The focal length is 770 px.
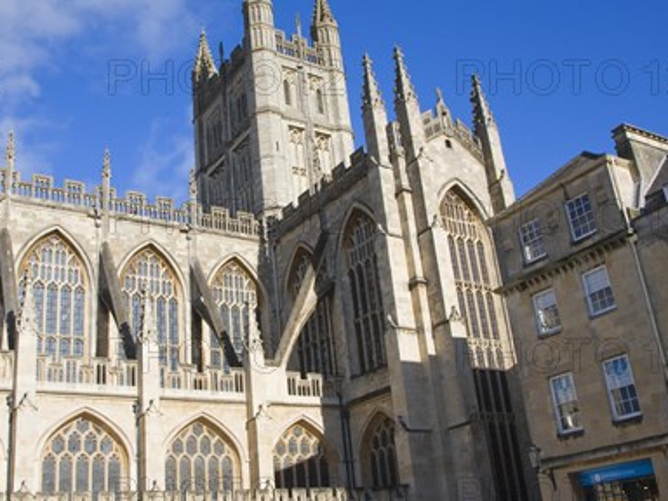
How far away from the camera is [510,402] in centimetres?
2781

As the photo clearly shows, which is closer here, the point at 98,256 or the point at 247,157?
the point at 98,256

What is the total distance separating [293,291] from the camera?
35.2m

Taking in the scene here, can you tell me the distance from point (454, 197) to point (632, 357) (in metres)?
13.1

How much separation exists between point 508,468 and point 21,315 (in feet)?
56.1

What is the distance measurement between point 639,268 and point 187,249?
19.9 meters

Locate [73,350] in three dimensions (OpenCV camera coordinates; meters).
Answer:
(-10.09, 3.88, 29.06)

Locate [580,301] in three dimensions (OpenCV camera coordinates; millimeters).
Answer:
(6580, 1382, 21093)

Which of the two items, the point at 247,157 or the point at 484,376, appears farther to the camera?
the point at 247,157

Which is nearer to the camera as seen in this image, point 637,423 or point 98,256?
point 637,423

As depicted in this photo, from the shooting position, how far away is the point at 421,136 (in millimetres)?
30495

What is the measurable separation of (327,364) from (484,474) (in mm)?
8939

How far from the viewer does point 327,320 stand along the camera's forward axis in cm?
3239

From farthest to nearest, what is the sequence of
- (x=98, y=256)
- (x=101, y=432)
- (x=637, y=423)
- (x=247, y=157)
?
(x=247, y=157)
(x=98, y=256)
(x=101, y=432)
(x=637, y=423)

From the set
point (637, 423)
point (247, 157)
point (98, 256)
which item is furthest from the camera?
point (247, 157)

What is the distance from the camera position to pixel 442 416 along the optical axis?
87.2 feet

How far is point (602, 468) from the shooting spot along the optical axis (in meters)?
19.7

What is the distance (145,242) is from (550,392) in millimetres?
18453

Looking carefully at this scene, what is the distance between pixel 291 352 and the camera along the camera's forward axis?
31.7 m

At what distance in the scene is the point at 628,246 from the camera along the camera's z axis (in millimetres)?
20088

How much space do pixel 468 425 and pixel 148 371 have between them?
35.7ft

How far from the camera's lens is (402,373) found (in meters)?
26.7

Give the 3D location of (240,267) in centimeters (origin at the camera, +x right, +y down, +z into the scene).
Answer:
(-436, 77, 3561)
